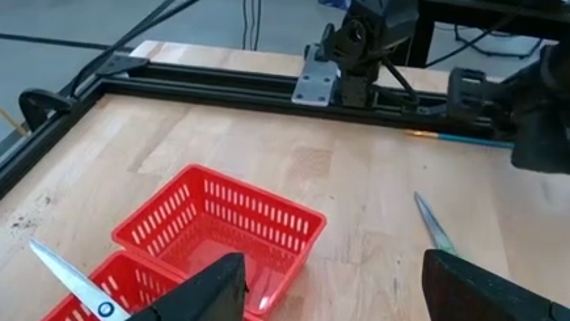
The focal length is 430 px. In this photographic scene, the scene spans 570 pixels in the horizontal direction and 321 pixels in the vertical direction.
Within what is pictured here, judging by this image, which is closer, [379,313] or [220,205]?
[379,313]

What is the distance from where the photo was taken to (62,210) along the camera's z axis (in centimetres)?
45.4

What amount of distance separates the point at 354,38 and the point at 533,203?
0.281 metres

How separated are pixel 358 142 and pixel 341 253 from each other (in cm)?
18.5

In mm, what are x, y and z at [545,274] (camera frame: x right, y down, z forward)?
(249, 109, 391)

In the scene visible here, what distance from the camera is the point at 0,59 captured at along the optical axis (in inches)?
102.80

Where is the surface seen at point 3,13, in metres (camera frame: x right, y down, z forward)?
(-2.039, -1.058, 3.151)

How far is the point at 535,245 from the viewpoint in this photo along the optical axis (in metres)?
0.418

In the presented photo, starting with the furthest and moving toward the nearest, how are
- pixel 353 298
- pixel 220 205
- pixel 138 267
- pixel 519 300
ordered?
pixel 220 205, pixel 353 298, pixel 138 267, pixel 519 300

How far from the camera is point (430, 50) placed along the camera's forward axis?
0.865 m

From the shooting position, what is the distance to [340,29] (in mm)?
526

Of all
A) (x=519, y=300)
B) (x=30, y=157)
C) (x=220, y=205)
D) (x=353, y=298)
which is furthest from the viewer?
(x=30, y=157)

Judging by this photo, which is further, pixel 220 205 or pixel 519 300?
pixel 220 205

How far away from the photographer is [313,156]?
52.8 cm

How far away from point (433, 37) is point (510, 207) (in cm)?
50.5

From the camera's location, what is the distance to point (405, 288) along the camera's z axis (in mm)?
379

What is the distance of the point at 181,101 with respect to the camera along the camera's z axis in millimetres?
620

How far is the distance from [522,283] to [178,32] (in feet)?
9.432

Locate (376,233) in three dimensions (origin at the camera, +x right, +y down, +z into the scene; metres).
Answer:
(0.094, 0.076, 0.430)

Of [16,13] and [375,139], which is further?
[16,13]

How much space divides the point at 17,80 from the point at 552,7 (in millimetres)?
2601

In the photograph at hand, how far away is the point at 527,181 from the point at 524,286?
159 mm

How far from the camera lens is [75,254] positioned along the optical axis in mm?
409
